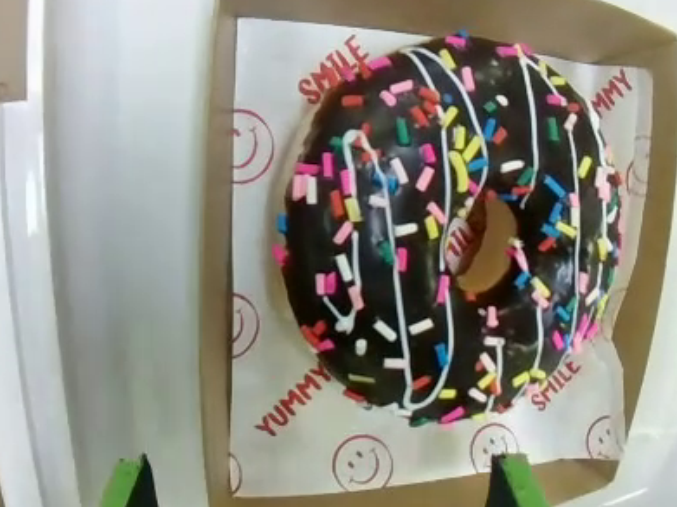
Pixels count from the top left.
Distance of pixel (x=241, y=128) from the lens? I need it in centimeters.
14.3 centimeters
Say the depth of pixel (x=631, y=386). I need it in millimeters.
178 millimeters
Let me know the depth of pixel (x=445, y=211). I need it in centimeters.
12.9 centimeters
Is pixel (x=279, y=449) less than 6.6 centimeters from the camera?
No
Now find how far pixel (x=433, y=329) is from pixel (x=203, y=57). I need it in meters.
0.081 meters
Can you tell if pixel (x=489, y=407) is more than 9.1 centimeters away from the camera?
Yes
